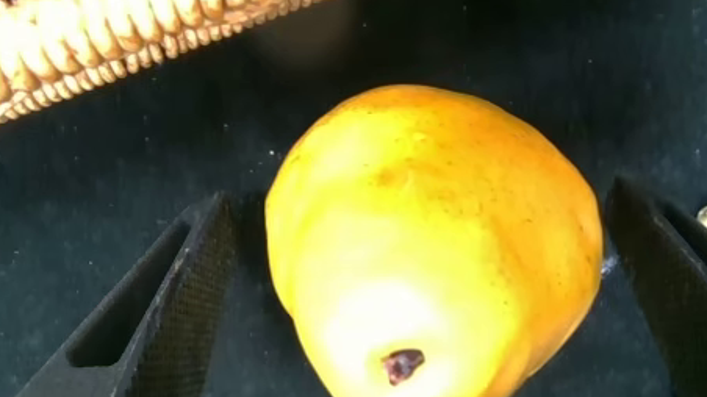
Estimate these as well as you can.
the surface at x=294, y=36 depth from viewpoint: 126 mm
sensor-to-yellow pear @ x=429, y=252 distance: 64 mm
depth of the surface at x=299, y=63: 128 mm
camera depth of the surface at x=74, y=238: 139 mm
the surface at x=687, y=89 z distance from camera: 132 mm
